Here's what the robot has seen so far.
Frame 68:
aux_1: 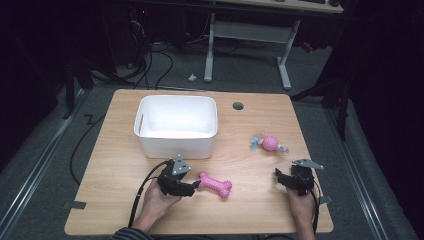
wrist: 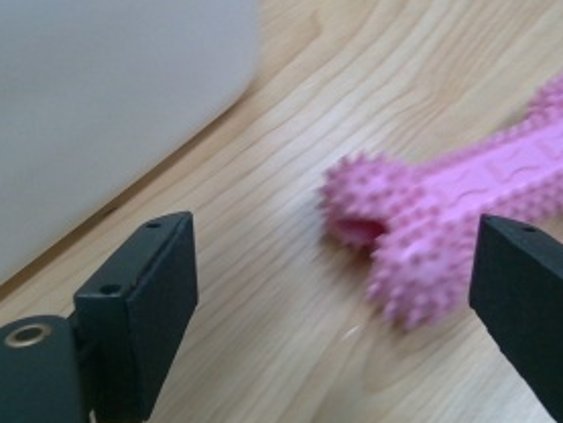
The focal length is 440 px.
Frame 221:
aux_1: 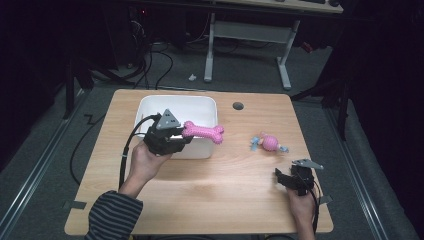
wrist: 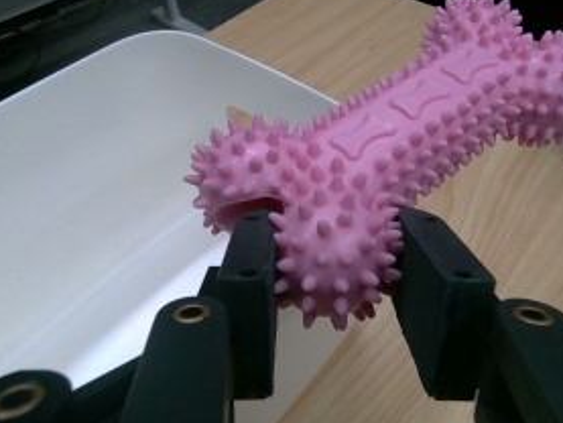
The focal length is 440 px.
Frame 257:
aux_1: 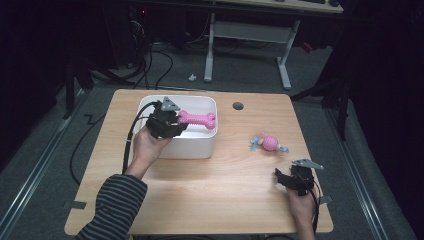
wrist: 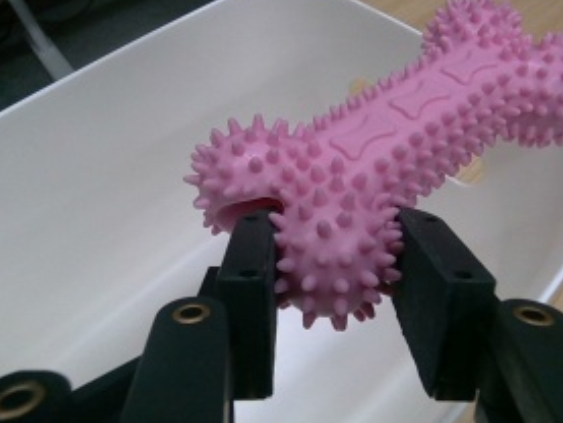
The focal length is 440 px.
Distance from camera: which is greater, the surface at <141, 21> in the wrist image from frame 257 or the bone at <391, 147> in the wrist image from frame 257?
the surface at <141, 21> in the wrist image from frame 257
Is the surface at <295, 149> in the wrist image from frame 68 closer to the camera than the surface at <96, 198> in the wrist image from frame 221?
yes
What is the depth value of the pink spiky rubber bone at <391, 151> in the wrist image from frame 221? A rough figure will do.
about 102 mm
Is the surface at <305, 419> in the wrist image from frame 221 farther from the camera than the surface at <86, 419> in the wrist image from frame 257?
yes
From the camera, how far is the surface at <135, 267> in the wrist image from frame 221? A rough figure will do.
about 324 mm
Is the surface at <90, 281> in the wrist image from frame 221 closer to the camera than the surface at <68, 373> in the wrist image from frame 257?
no
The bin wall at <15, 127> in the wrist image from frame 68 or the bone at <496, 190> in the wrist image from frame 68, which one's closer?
the bin wall
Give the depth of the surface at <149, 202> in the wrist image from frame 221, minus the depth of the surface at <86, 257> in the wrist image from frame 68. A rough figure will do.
164 mm
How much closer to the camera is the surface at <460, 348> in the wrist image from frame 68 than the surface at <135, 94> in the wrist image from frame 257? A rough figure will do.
71 mm
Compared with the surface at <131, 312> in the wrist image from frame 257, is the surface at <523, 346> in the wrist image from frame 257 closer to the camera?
yes
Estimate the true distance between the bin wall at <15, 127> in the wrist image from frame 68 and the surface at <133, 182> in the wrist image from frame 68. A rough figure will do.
about 51 mm
